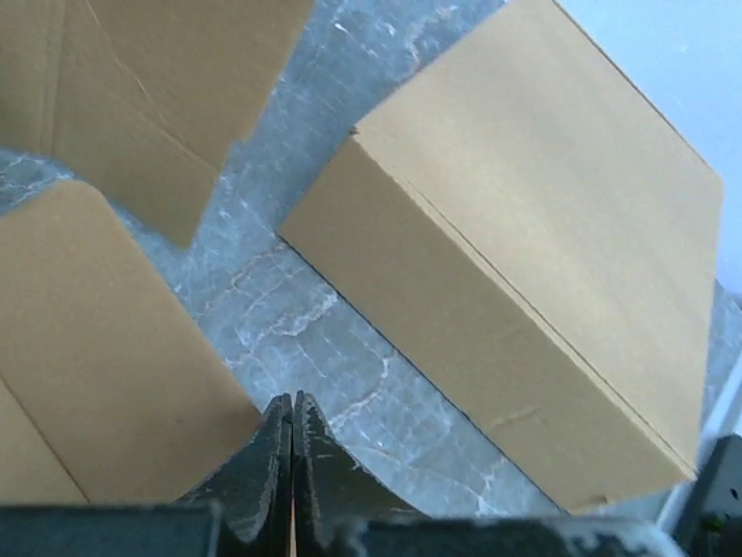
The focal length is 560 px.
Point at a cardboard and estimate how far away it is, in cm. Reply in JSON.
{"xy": [514, 217], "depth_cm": 21.6}
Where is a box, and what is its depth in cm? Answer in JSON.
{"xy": [27, 366], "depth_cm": 15.7}
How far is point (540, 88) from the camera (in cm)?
27.7
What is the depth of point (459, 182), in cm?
20.9
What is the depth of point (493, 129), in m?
0.237
